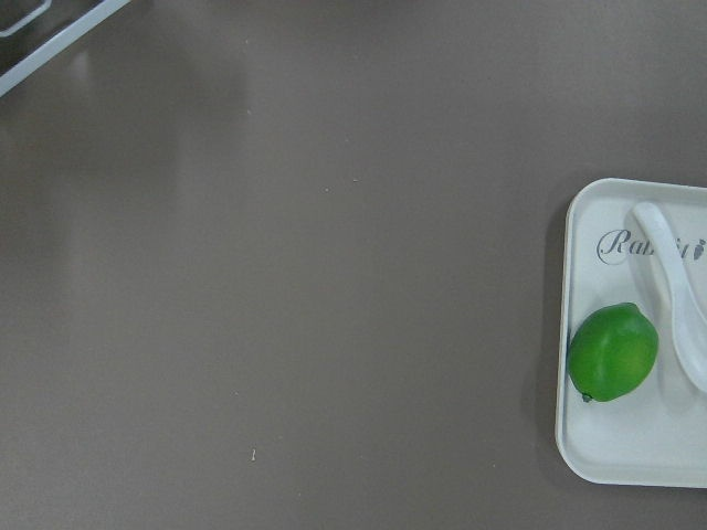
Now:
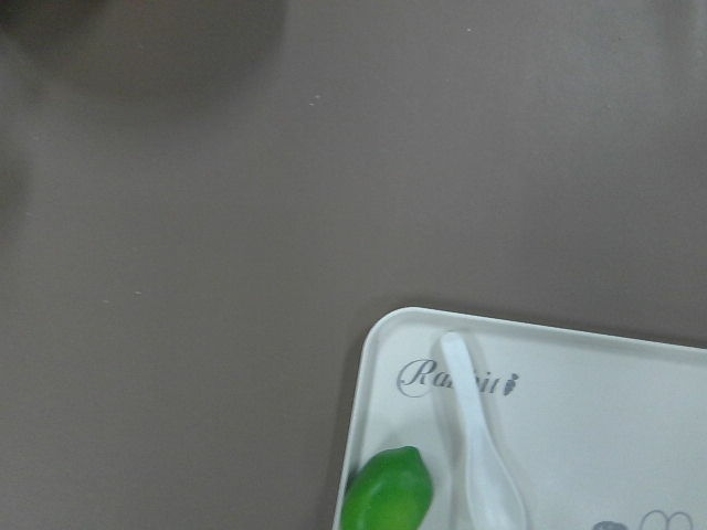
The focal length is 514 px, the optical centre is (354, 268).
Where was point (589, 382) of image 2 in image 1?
out of view
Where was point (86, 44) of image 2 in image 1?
out of view
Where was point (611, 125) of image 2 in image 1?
out of view
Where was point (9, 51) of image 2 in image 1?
out of view
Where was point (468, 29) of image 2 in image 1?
out of view
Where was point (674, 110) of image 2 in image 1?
out of view
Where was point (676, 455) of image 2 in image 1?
out of view
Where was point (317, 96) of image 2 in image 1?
out of view
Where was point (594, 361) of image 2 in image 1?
out of view
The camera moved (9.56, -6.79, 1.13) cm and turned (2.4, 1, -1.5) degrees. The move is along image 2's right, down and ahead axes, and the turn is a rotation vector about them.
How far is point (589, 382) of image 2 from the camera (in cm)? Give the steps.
Match in image 1: out of view, so can't triangulate
Depth ≈ 38.5 cm
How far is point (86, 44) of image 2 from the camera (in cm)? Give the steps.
Match in image 1: out of view, so can't triangulate
Depth ≈ 37.3 cm
